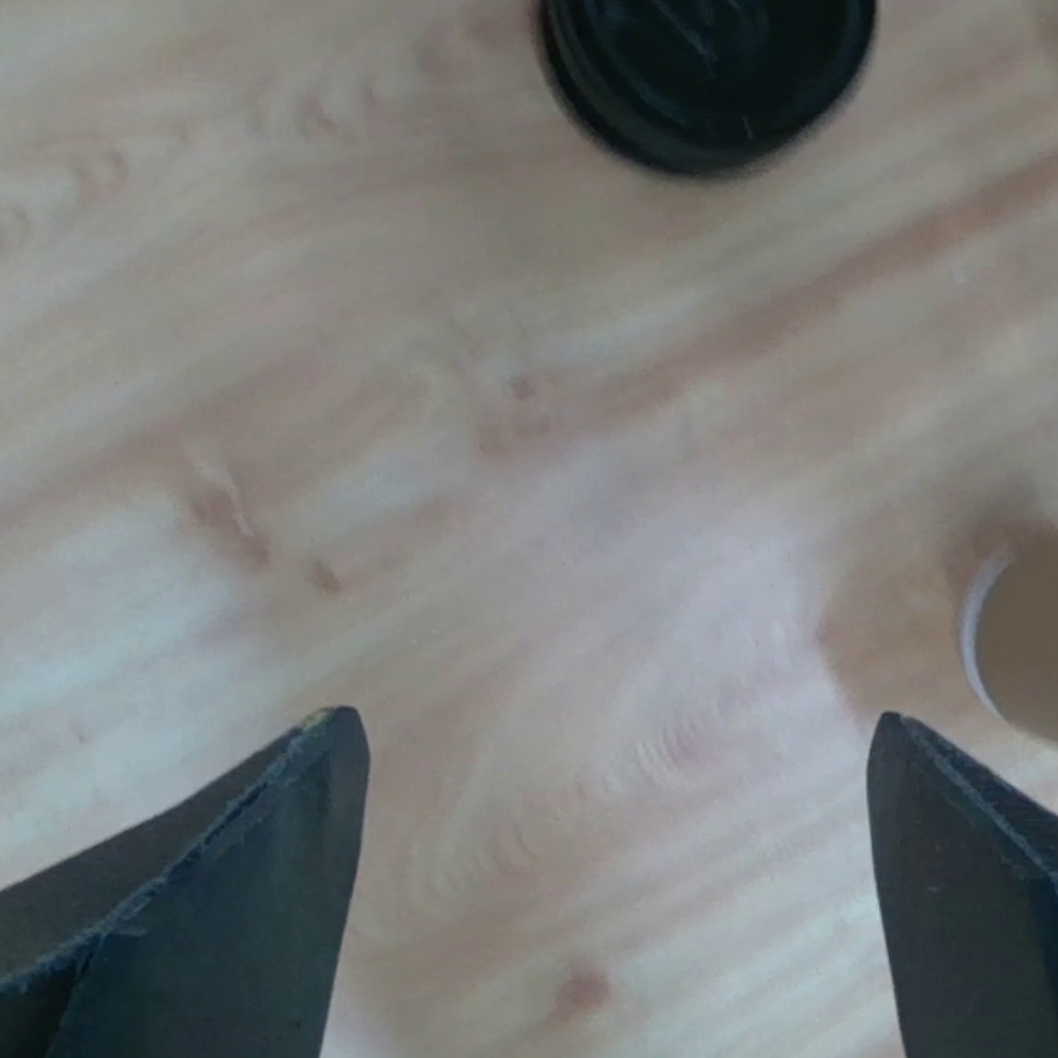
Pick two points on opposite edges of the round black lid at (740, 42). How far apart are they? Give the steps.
Actual size ≈ 9.2 cm
Endpoints: (542, 42), (869, 42)
Apparent size = 869 − 542 = 327 px
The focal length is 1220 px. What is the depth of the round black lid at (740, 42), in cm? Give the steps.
Distance = focal length × actual size / apparent size = 1220 × 9.2 / 327 = 34.3 cm
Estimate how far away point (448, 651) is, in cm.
35.1
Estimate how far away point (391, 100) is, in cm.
34.5
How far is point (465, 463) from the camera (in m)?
0.351
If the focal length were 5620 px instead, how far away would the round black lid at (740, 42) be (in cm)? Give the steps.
Distance = focal length × actual size / apparent size = 5620 × 9.2 / 327 = 158.1 cm
